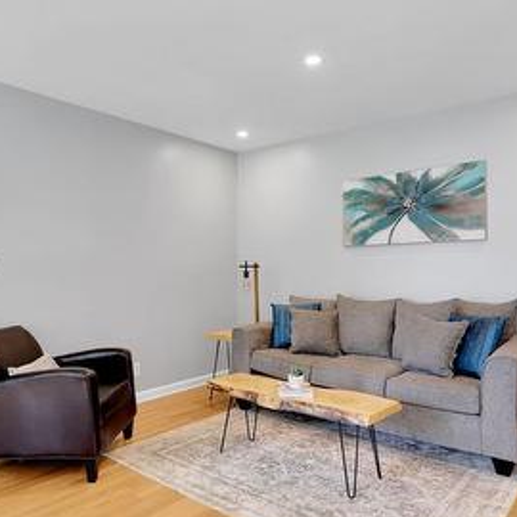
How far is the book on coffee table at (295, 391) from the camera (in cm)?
283.3
